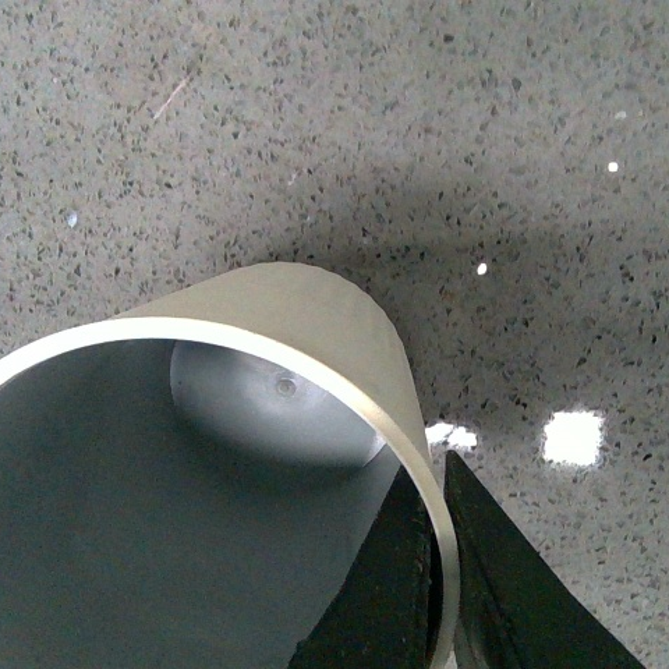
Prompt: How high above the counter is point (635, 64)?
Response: about 0.0cm

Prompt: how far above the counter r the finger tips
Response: about 7.9cm

